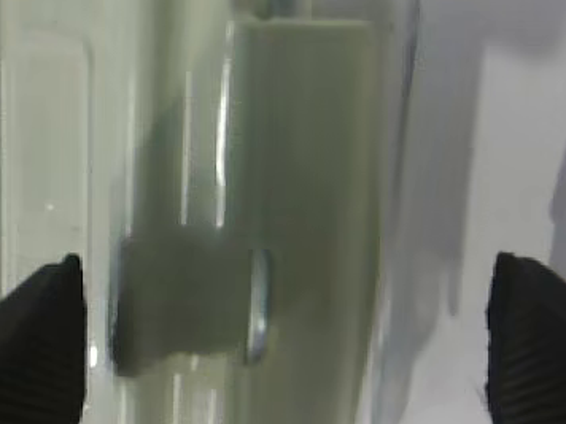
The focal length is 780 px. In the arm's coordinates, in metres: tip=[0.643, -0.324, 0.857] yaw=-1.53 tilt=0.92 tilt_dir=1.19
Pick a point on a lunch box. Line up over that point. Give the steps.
Lunch box: pixel (191, 189)
Spot straight below the gripper: (282, 307)
Offset right in the picture ~ -0.002 m
Offset up in the picture ~ 0.020 m
Picture right, in the arm's axes = (cos(yaw), sin(yaw)) = (cos(-1.53), sin(-1.53)) = (0.041, -0.999)
Picture up, in the arm's axes = (-sin(yaw), cos(yaw)) = (0.999, 0.041)
Move = offset right * picture right + offset up * picture up = -0.002 * (0.041, -0.999) + 0.020 * (0.999, 0.041) = (0.020, 0.003) m
Goal = tip + move = (0.643, -0.324) + (0.020, 0.003) = (0.663, -0.321) m
Distance to move = sqrt(0.020**2 + 0.003**2) = 0.02022 m
Lined up already (within 0.02 m)? 0.02022 >= 0.02, so no
